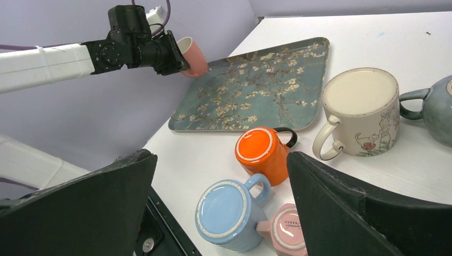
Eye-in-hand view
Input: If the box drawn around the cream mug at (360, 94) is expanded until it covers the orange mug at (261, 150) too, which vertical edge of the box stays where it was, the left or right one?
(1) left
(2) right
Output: (2)
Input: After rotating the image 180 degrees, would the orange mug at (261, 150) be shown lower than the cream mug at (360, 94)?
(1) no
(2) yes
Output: (1)
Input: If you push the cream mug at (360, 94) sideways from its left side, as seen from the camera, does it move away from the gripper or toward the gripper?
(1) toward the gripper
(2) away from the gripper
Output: (2)
